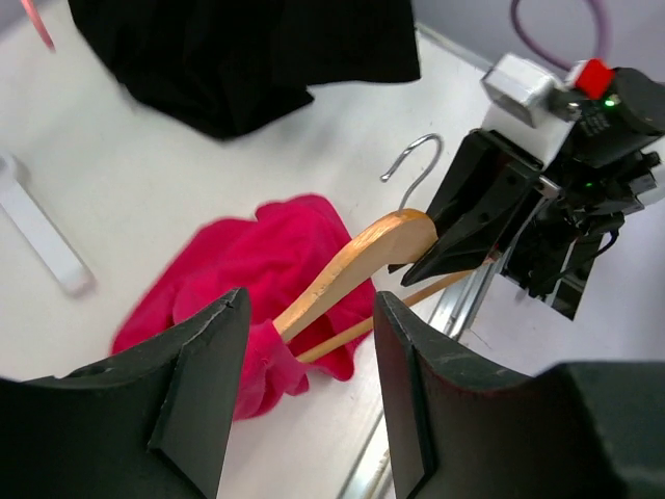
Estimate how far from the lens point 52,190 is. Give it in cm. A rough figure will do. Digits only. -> 50
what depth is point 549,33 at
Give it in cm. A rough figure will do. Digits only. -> 63
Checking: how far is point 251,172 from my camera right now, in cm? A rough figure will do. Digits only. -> 55
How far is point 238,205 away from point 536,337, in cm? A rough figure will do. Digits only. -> 42
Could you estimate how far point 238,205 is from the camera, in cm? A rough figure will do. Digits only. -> 53
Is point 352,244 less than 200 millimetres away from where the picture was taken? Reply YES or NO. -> NO
